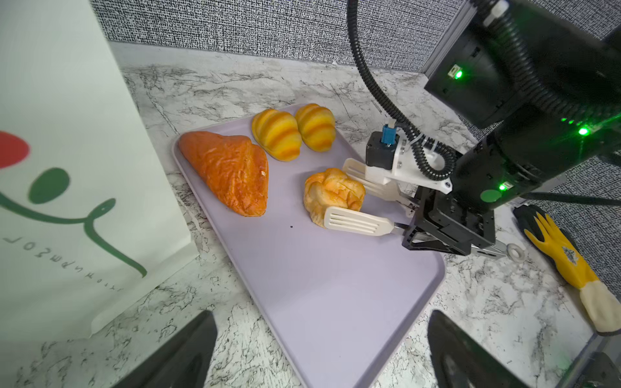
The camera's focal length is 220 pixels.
Question: Is the darker reddish-brown toy croissant at pixel column 232, row 170 at a distance of less than 10 centimetres from the tips of the gripper fingers?
A) No
B) Yes
Answer: A

Question: Please say distance from gripper finger tip until the rectangular lavender plastic tray at pixel column 319, row 285.
A) 11 centimetres
B) 3 centimetres
C) 6 centimetres
D) 19 centimetres
Answer: D

Question: Would you say the golden twisted toy pastry at pixel column 331, row 193 is less than 30 centimetres from the gripper's fingertips?
A) Yes
B) No
Answer: A

